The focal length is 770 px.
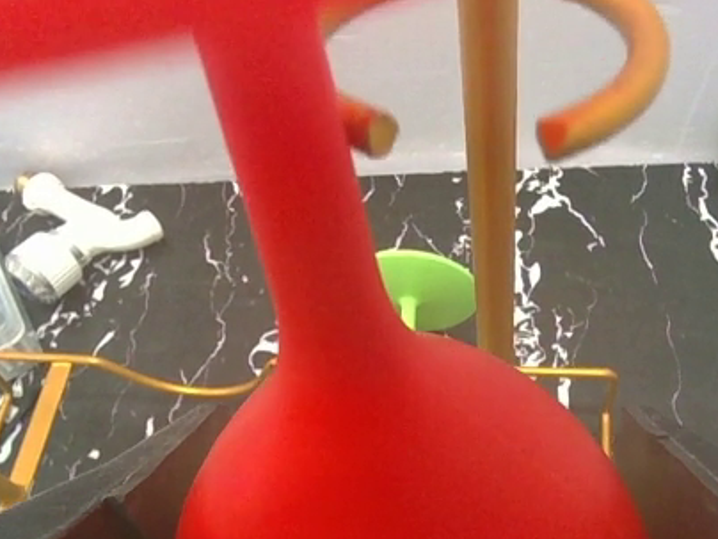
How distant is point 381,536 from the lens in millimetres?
84

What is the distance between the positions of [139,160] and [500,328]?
0.39 meters

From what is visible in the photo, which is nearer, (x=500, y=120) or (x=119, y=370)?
(x=500, y=120)

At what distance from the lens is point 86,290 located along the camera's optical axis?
0.50 meters

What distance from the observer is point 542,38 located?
43.3cm

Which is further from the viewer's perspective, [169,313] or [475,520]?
[169,313]

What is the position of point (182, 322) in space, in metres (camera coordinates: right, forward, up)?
(-0.105, 0.476, -0.033)

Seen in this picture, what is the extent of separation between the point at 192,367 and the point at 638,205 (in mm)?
287

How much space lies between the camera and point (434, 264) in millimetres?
388

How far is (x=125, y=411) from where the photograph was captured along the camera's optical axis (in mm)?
447

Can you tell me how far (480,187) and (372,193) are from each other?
0.35m

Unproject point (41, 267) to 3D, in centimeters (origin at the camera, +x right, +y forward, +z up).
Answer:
(-18.6, 47.8, 0.0)

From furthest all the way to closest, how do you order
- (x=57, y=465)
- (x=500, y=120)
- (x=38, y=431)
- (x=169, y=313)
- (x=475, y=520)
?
(x=169, y=313) > (x=57, y=465) > (x=38, y=431) > (x=500, y=120) > (x=475, y=520)

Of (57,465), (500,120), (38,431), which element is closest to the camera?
(500,120)

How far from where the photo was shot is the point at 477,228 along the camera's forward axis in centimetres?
17.0

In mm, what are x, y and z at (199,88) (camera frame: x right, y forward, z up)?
(-94, 485, 108)

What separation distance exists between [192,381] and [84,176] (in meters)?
0.19

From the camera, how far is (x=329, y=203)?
0.250ft

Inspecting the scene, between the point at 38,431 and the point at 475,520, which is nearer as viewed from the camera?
the point at 475,520

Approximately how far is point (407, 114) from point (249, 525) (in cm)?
42.0

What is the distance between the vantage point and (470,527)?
8.5cm

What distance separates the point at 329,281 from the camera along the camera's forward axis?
0.08m

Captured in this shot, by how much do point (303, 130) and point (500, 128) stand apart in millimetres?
83
